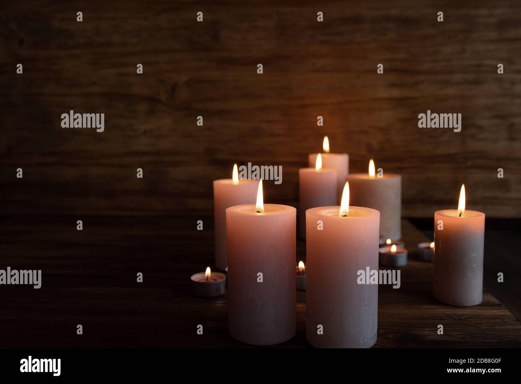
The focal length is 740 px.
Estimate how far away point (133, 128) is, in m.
1.284
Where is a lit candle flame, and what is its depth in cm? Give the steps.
Position in the image: (345, 201)
Edge pixels: (344, 216), (346, 181)
Size in the image = √((346 − 344)² + (216 − 181)²) = 35 px
Real size ≈ 3.2 cm
Distance from the camera = focal length × real size ÷ size in the image = 740 × 3.2 ÷ 35 = 67.7 cm
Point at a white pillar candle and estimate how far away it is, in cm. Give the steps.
Position in the image: (340, 275)
Edge pixels: (342, 347), (346, 183)
Size in the image = √((346 − 342)² + (347 − 183)²) = 164 px
Real size ≈ 14.5 cm
Distance from the camera = focal length × real size ÷ size in the image = 740 × 14.5 ÷ 164 = 65.4 cm
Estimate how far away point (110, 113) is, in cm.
128.5
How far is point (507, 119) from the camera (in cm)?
120.9
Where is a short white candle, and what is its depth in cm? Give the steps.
Position in the image: (379, 198)
Edge pixels: (364, 173), (401, 236)
Size in the image = √((401 − 364)² + (236 − 173)²) = 73 px
Real size ≈ 10.3 cm
Distance from the camera = focal length × real size ÷ size in the image = 740 × 10.3 ÷ 73 = 104.4 cm
